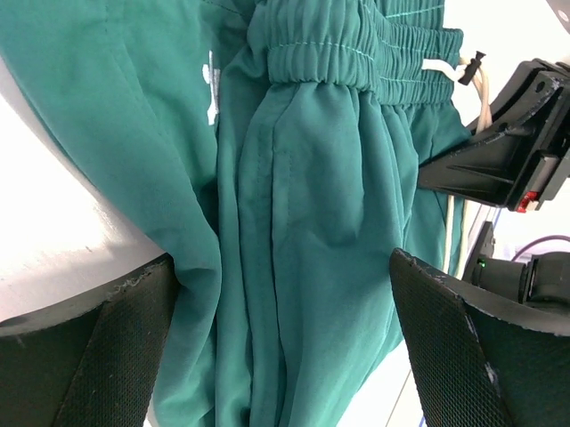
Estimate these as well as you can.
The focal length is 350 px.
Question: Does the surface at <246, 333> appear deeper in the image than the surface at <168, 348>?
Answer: yes

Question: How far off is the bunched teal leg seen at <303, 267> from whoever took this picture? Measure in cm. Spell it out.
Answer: sixteen centimetres

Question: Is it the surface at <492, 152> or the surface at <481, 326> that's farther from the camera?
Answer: the surface at <492, 152>

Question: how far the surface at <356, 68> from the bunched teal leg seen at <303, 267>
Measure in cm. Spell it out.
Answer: ten centimetres

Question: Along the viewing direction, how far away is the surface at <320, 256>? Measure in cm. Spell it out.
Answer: sixteen centimetres

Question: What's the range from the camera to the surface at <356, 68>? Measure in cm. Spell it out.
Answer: sixteen centimetres

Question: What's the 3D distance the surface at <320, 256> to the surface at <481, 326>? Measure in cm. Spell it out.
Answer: nine centimetres

